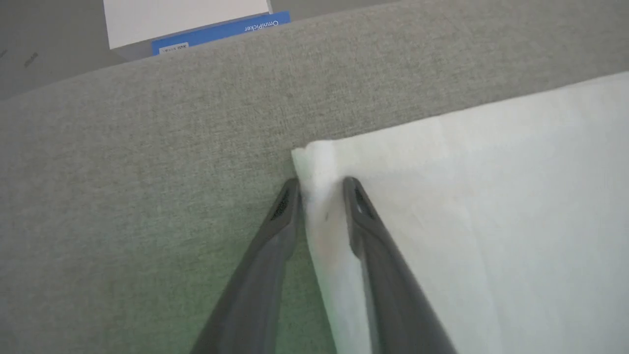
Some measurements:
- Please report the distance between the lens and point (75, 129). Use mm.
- Around 106 millimetres.
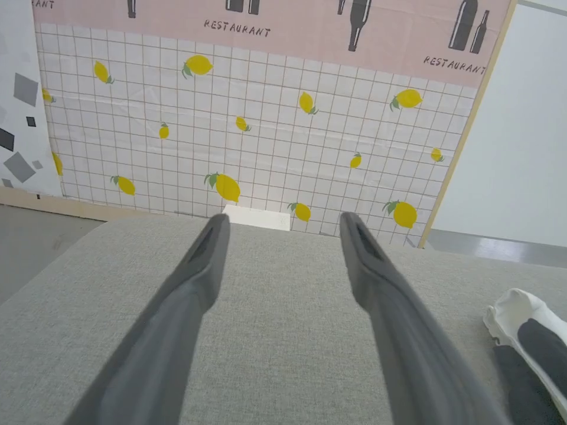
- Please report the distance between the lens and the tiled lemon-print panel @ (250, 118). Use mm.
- Around 850 millimetres.
